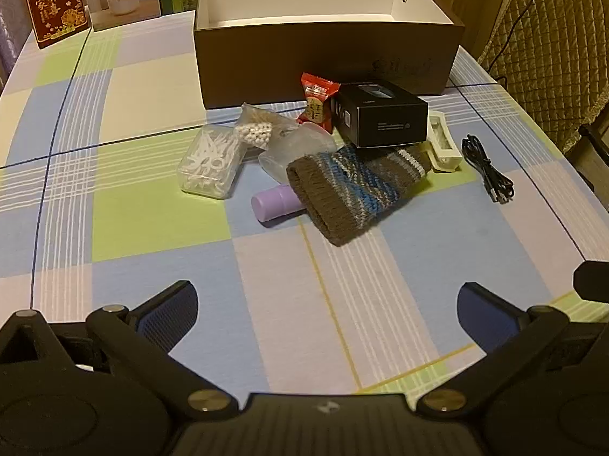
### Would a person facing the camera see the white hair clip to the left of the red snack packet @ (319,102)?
yes

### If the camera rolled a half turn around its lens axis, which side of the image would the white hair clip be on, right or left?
left

